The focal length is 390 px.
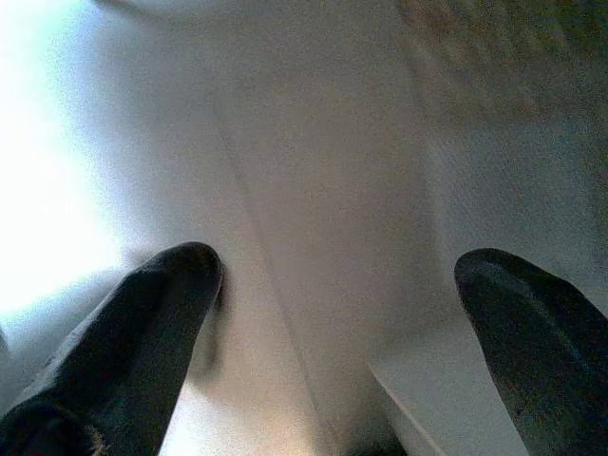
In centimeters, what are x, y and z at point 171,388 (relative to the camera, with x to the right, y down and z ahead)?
(-2.5, 3.1, 7.3)

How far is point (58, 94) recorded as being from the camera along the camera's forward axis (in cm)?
55.3

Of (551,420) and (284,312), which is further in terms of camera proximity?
(284,312)

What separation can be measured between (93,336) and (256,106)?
0.562 m

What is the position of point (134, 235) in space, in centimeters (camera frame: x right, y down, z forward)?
(-25.6, 1.7, 57.8)

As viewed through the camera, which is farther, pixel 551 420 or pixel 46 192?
pixel 46 192

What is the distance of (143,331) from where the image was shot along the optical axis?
0.064 m

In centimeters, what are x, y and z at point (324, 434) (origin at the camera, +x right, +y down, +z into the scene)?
(3.4, 35.7, 64.9)

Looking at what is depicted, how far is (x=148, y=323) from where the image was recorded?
66 millimetres

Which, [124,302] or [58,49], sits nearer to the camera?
[124,302]

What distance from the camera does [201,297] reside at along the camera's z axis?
0.301 feet

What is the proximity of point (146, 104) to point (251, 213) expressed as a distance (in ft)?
0.730

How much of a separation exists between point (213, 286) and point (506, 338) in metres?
0.070

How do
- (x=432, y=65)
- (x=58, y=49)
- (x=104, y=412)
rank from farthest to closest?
(x=432, y=65) > (x=58, y=49) > (x=104, y=412)

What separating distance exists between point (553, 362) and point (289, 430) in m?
0.658

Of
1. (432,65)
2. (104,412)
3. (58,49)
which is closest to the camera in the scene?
(104,412)

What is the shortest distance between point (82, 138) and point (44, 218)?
13.0 cm

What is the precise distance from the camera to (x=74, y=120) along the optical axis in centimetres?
55.8

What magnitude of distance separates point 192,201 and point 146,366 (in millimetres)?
544

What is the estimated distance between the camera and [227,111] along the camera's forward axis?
0.581m

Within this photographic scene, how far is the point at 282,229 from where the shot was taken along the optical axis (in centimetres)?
61.0

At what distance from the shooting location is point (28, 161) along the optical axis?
55.5 centimetres

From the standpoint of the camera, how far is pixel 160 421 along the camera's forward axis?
0.069 m
